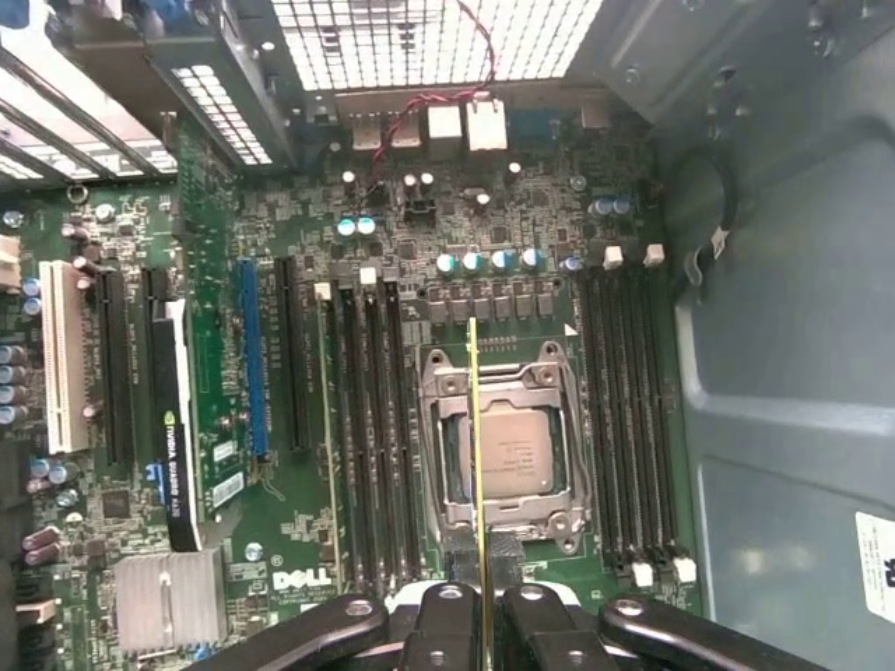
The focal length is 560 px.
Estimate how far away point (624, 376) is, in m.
0.273
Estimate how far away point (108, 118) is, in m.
0.205
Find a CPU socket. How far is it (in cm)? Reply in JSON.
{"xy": [506, 459], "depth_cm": 26.0}
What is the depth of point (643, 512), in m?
0.267
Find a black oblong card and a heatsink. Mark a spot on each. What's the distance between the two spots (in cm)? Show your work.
Black oblong card: at (175, 421), depth ~ 19.1 cm
Heatsink: at (169, 603), depth ~ 24.5 cm
Offset in the image plane ~ 9.4 cm
Depth offset = 24.5 - 19.1 = 5.4 cm
Total distance = sqrt(offset in the image plane**2 + depth offset**2) = sqrt(9.4**2 + 5.4**2) = 10.8 cm
